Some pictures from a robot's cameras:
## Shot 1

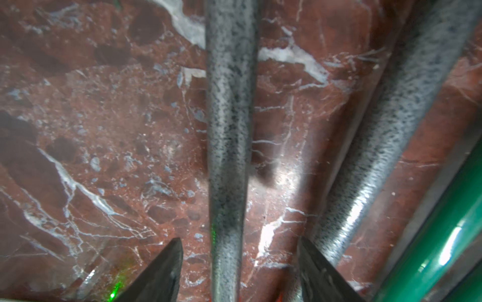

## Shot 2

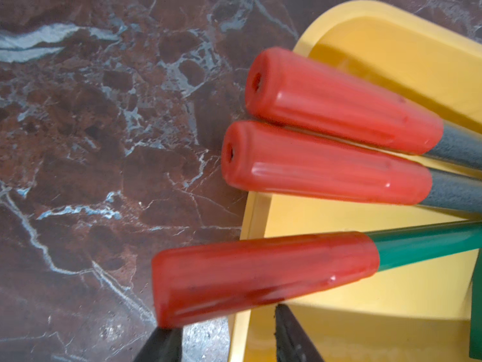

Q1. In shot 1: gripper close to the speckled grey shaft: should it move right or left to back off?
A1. Left

